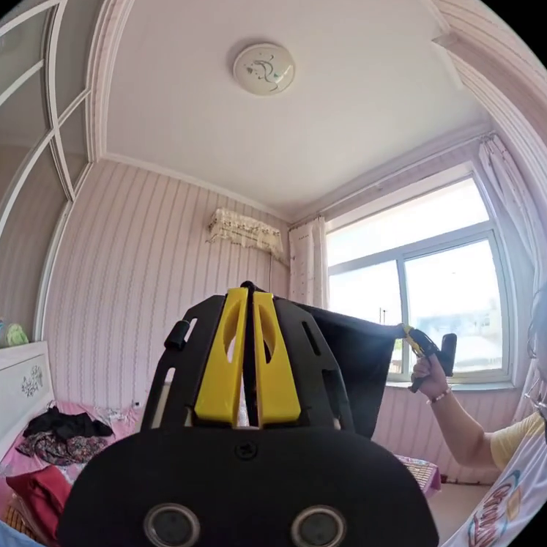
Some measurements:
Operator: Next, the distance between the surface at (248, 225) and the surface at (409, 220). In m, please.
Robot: 1.55 meters
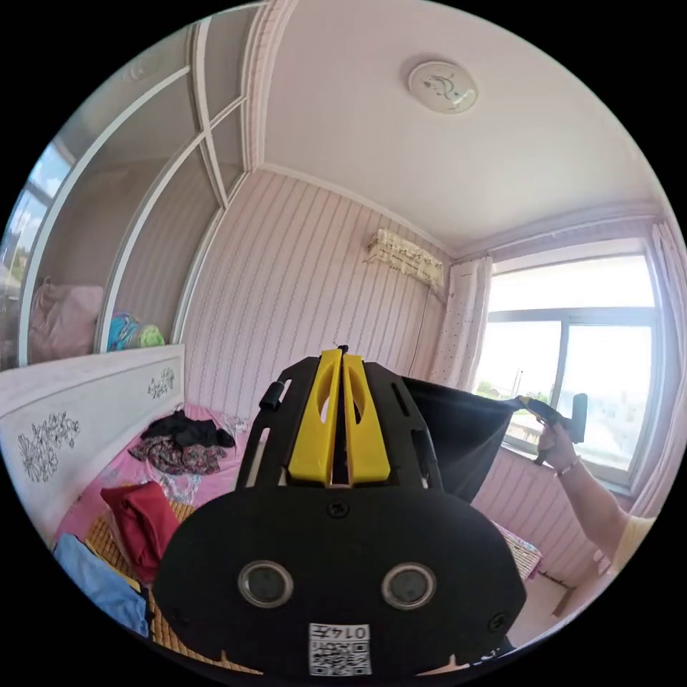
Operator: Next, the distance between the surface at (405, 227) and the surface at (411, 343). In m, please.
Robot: 1.20 meters
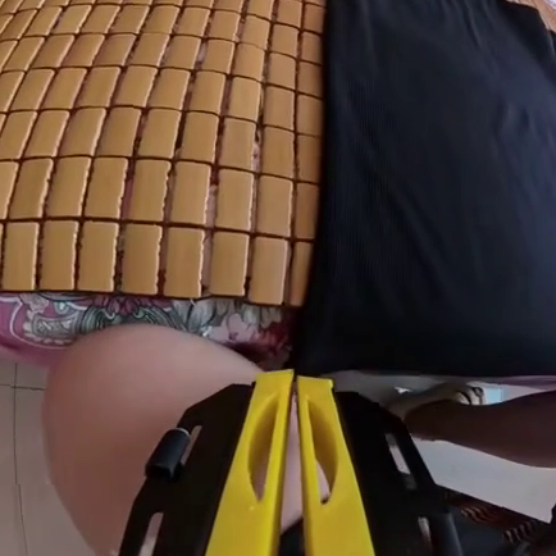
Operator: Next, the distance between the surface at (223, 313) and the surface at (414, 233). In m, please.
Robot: 0.15 meters
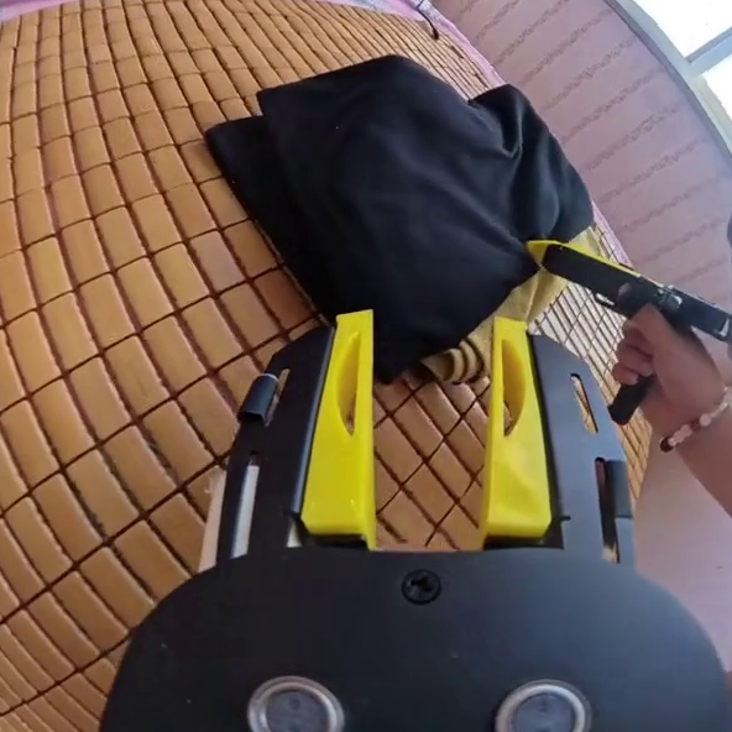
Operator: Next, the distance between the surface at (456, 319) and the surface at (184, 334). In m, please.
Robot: 0.15 meters
